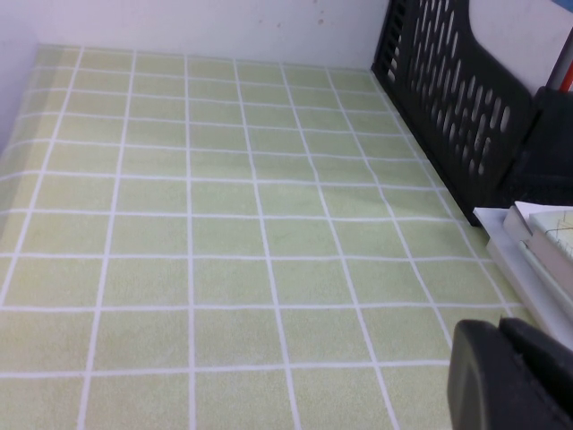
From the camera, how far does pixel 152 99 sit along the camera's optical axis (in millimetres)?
479

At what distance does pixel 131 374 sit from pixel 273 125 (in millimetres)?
271

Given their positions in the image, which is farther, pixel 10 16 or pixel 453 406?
pixel 10 16

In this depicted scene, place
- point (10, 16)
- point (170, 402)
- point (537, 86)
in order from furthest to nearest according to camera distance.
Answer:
point (10, 16) → point (537, 86) → point (170, 402)

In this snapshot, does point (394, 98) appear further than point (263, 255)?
Yes

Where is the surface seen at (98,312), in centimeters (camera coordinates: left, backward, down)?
(10.2, -29.4, 4.9)

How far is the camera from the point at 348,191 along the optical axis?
42.1 centimetres

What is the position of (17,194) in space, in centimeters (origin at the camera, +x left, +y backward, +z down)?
(17.5, -35.5, -1.6)

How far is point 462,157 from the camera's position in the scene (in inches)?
17.01

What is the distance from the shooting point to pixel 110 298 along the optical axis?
11.89 inches

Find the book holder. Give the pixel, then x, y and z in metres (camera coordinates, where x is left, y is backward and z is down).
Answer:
(457, 99), at (-0.136, -0.443, -0.097)

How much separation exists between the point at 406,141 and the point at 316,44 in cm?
16.3

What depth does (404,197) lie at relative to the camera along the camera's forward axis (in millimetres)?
428

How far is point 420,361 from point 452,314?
47mm

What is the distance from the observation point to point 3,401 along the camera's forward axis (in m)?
0.25

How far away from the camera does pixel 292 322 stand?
31.1cm

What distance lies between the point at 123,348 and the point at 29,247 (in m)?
0.09

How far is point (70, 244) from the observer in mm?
328
